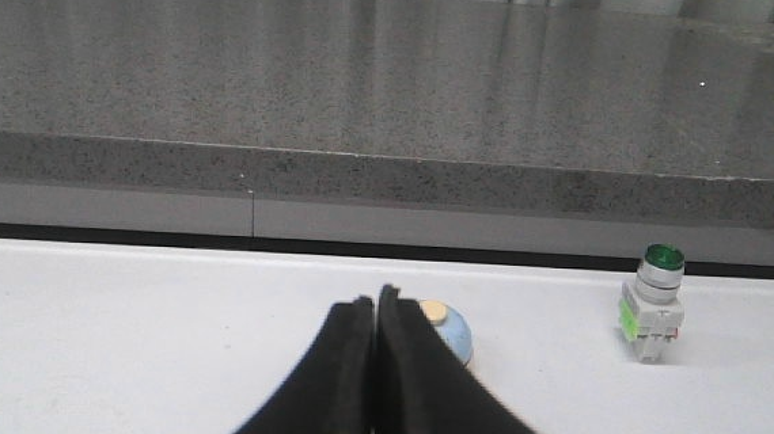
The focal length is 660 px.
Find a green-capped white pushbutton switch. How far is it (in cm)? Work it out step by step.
Pixel: (653, 299)
Edge pixels: (619, 303), (680, 303)
Apparent size = 680 − 619 = 61 px
Real size ≈ 4.0 cm
Depth = focal length × real size ÷ apparent size = 660 × 4.0 ÷ 61 = 43.3 cm
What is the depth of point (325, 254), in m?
0.574
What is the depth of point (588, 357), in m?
0.471
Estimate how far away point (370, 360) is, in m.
0.106
